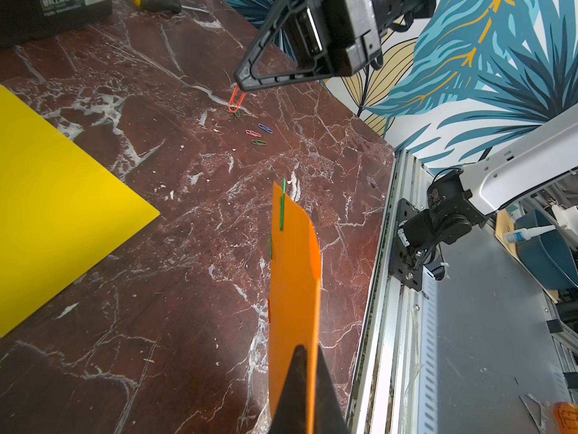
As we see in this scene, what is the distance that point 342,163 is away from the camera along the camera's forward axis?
20.20 inches

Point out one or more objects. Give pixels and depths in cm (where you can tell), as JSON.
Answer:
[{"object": "red paperclip", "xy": [235, 101], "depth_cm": 45.1}, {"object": "screwdriver", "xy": [156, 5]}]

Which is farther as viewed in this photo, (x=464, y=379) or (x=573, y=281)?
(x=573, y=281)

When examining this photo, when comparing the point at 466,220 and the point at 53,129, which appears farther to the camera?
the point at 466,220

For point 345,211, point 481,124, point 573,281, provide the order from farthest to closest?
point 573,281 → point 481,124 → point 345,211

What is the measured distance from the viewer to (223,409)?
237 millimetres

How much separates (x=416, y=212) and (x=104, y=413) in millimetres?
570

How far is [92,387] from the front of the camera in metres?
0.210

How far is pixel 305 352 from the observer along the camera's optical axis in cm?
8.4

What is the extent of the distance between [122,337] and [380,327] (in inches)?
12.56

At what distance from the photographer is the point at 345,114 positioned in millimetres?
620

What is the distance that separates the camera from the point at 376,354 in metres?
0.333

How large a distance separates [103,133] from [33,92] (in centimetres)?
7.8

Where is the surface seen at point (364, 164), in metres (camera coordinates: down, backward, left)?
(-0.115, -0.550, -0.177)

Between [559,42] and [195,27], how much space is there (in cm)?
71.8

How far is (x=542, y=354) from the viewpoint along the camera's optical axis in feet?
1.630

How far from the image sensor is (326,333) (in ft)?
1.042

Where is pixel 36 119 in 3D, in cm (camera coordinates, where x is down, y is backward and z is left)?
(-10.1, -28.9, 27.7)
